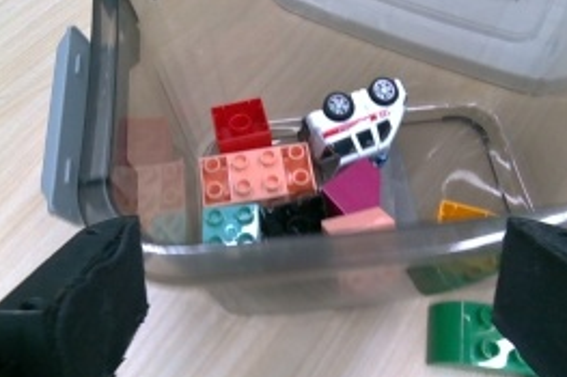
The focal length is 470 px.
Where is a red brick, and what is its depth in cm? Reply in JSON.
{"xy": [242, 123], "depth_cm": 28.4}
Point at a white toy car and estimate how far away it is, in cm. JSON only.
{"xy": [356, 117], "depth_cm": 25.9}
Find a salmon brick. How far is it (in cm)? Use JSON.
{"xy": [255, 171], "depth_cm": 26.7}
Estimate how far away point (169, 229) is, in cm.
20.2
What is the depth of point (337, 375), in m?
0.24
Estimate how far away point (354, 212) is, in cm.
24.0
